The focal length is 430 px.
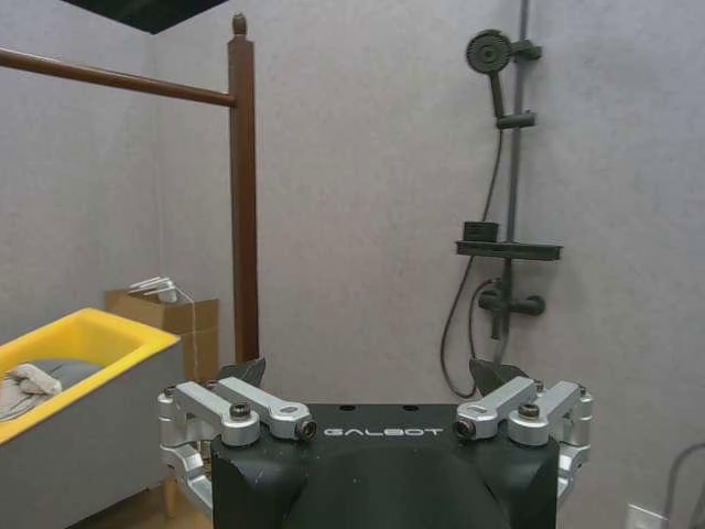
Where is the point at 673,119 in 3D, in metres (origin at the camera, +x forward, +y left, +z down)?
(1.073, -0.805, -0.369)

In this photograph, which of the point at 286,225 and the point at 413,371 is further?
the point at 286,225

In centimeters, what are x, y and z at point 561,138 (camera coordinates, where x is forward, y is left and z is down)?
(121.2, -59.4, -36.3)

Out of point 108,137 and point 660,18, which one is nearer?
point 660,18

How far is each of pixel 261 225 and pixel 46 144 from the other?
105.3cm

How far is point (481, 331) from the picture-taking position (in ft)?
4.535

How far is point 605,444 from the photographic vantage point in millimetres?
1219

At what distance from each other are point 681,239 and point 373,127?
967 millimetres

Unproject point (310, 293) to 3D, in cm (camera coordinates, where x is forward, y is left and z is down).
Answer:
(175.3, 15.7, 10.4)

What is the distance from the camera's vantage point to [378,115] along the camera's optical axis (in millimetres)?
1516

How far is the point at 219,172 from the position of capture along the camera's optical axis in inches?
79.93

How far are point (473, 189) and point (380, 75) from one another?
1.713 feet

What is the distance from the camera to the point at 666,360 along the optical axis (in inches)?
44.27

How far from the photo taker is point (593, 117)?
1167mm

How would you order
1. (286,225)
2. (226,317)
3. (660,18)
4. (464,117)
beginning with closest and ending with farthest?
(660,18) < (464,117) < (286,225) < (226,317)

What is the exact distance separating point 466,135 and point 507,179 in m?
0.191

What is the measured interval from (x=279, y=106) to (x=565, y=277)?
1243 mm

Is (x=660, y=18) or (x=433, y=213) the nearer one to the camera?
(x=660, y=18)

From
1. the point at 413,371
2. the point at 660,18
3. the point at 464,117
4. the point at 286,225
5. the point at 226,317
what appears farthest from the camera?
the point at 226,317

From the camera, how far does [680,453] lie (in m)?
1.126

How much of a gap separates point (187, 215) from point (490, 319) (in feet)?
5.194

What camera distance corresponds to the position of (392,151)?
1.498 metres

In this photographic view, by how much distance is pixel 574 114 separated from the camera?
3.902 feet
